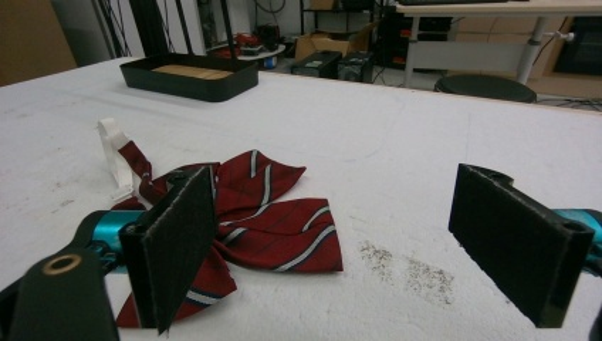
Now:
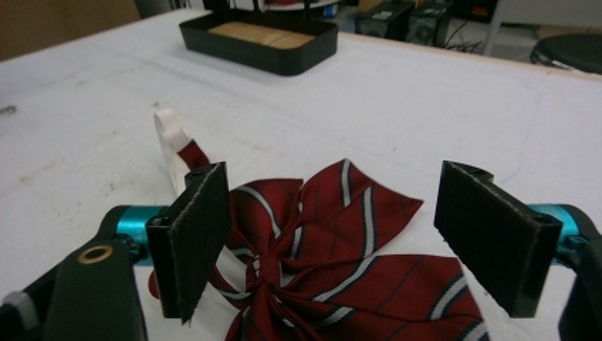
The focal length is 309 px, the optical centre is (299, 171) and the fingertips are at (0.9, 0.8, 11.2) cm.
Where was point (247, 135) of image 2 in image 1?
[179, 143]
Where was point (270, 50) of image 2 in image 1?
[198, 81]
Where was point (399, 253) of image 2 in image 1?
[288, 200]
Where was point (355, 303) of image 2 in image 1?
[250, 226]
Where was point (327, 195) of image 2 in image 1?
[239, 171]
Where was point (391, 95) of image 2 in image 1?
[297, 110]
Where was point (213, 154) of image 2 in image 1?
[150, 156]
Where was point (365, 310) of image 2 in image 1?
[257, 230]
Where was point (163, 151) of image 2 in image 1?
[106, 155]
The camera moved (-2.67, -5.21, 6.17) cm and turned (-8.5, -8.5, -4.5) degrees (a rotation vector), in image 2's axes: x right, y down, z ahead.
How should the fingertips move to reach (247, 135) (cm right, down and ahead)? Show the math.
Match in image 1: (179, 143)
Lens distortion: small
Without the rotation = (179, 143) rotated by (8.5, 8.5, 4.5) degrees = (231, 91)
Parallax in y = 91 − 135 = -44 px
Pixels from centre = 91 − 171 = -80 px
Depth = (focal length × move down − pixels from centre × move ahead) / parallax = (309 × (-5.21) − (-80) × 6.17) / (-44) = (-1609.89 − (-493.6)) / (-44) = -1116.29 / (-44) = 25.4 cm
Right of the camera = (x − centre x) × depth / focal length = (247 − 299) × 25.4 / 309 = -4.3 cm
Down from the camera = (y − centre y) × depth / focal length = (135 − 171) × 25.4 / 309 = -3.0 cm
From the fingertips = (right, down, depth) − fingertips = (-4.3, -3.0, 25.4) − (0.9, 0.8, 11.2) = (-5.2, -3.8, 14.2) cm
Would closing now pinch that exact spot? no
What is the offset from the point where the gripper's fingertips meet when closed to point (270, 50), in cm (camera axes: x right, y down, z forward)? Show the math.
Match in image 1: (198, 81)
Lens distortion: small
Without the rotation = (198, 81) rotated by (8.5, 8.5, 4.5) degrees = (252, 27)
Parallax in y = 27 − 50 = -23 px
Pixels from centre = 27 − 171 = -144 px
Depth = (focal length × move down − pixels from centre × move ahead) / parallax = (309 × (-5.21) − (-144) × 6.17) / (-23) = (-1609.89 − (-888.48)) / (-23) = -721.41 / (-23) = 31.4 cm
Right of the camera = (x − centre x) × depth / focal length = (270 − 299) × 31.4 / 309 = -2.9 cm
Down from the camera = (y − centre y) × depth / focal length = (50 − 171) × 31.4 / 309 = -12.3 cm
From the fingertips = (right, down, depth) − fingertips = (-2.9, -12.3, 31.4) − (0.9, 0.8, 11.2) = (-3.8, -13.1, 20.2) cm
Would closing now pinch that exact spot? no
